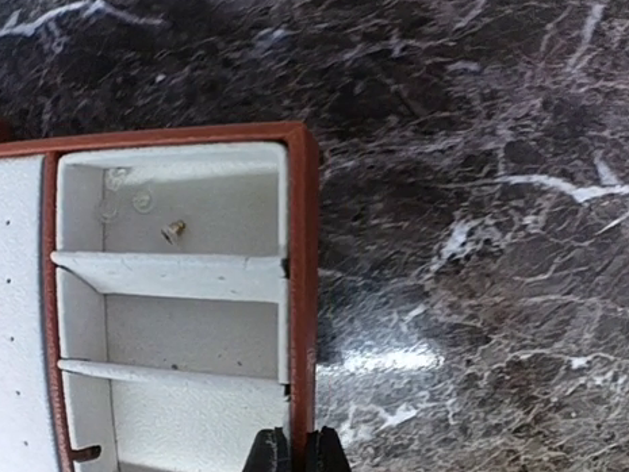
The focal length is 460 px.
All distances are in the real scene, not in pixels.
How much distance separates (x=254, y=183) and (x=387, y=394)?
155 mm

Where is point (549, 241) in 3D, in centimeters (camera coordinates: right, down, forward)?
(10.9, 0.3, 19.7)

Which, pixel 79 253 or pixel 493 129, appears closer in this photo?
pixel 79 253

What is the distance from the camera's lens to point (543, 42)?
18.3 cm

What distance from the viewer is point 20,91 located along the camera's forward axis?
211mm

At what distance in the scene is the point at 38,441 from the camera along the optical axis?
93 mm

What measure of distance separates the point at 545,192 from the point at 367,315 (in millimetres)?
100

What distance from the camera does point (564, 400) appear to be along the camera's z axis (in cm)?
20.8

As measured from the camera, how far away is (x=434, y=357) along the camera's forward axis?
0.692ft

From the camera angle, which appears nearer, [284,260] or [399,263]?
[284,260]

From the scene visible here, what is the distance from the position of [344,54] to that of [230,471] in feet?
0.552

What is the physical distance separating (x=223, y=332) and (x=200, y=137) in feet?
0.149

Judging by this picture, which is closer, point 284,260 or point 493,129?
point 284,260

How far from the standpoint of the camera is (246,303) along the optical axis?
0.106 meters

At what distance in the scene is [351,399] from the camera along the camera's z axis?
0.218 m

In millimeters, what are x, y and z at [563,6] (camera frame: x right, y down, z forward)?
(119, -106, 179)

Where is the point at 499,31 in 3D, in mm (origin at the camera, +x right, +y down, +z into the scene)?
(85, -91, 185)

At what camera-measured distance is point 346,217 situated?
205 millimetres

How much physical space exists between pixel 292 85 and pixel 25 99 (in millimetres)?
150

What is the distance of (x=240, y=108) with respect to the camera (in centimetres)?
20.2

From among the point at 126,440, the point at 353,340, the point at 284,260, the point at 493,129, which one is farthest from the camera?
the point at 353,340

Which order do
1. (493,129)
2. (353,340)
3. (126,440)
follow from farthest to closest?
(353,340)
(493,129)
(126,440)

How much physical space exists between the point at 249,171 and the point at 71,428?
0.247 ft
